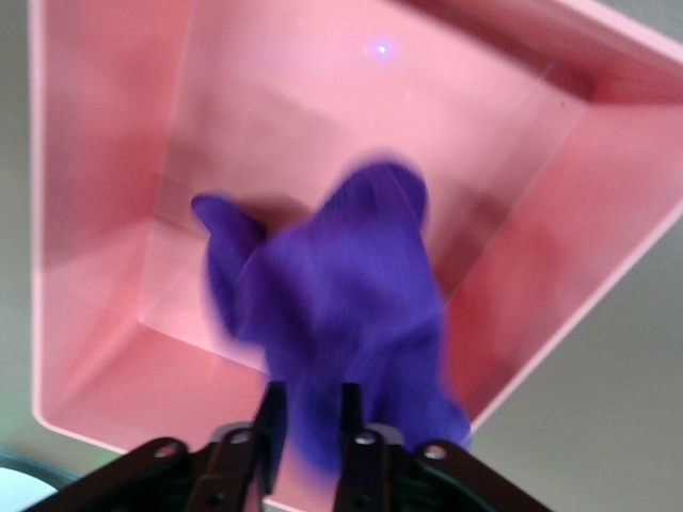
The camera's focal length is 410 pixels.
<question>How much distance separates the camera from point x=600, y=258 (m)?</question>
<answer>0.172 metres</answer>
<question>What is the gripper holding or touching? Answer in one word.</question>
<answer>Cloth</answer>
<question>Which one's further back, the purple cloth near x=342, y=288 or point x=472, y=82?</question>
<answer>point x=472, y=82</answer>
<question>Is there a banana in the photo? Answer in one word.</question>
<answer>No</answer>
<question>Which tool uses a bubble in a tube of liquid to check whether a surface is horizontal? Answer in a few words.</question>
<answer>A spirit level</answer>
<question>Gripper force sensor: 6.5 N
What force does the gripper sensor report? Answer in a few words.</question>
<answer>6.5 N</answer>
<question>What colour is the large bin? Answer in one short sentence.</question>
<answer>The bin is pink.</answer>
